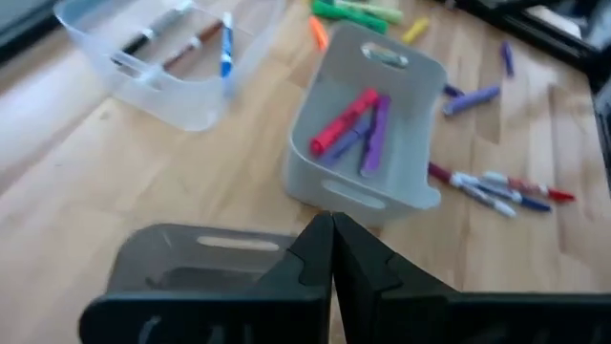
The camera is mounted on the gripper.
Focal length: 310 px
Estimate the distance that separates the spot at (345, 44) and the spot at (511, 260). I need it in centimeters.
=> 30.9 cm.
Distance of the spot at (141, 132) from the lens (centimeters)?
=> 30.5 cm.
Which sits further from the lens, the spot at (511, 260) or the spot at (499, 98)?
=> The spot at (499, 98).
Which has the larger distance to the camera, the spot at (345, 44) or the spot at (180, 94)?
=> The spot at (345, 44).
